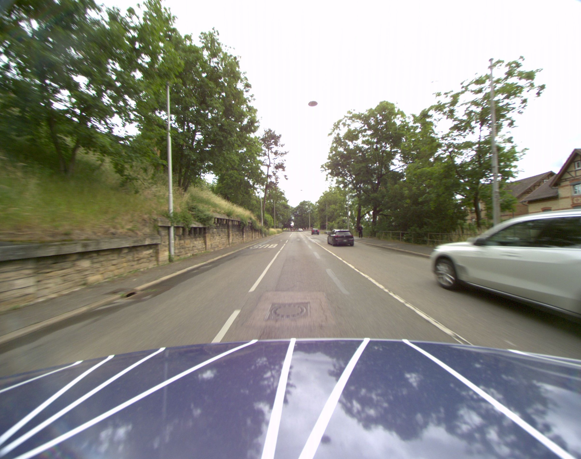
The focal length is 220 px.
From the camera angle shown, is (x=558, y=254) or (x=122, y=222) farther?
(x=122, y=222)

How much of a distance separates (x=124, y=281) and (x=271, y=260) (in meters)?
6.36

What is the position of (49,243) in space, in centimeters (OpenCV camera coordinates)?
(-572, 32, 526)

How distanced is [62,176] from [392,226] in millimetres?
22430

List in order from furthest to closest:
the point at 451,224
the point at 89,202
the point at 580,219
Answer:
the point at 580,219, the point at 451,224, the point at 89,202

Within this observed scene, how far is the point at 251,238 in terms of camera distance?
28.5 metres

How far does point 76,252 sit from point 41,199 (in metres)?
2.16

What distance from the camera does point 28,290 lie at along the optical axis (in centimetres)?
472

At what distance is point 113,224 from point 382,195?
929 inches

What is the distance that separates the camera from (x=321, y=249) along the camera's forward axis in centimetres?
1779

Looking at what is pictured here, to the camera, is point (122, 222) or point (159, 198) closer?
point (122, 222)

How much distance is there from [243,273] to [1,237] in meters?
5.95

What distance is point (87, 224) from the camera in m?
6.48

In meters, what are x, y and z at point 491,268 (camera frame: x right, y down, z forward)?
(3.68, 0.71, 3.94)

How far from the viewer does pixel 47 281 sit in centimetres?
519

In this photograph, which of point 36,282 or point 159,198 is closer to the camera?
point 36,282

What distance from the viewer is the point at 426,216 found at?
53.6 feet

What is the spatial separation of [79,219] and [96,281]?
1868mm

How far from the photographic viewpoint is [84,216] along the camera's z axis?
20.9 feet

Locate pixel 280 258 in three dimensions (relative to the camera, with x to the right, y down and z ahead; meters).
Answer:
(-0.55, 1.64, 12.50)

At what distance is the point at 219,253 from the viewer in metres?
15.1

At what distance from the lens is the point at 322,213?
7000 centimetres

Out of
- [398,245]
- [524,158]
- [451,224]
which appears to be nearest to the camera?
[524,158]
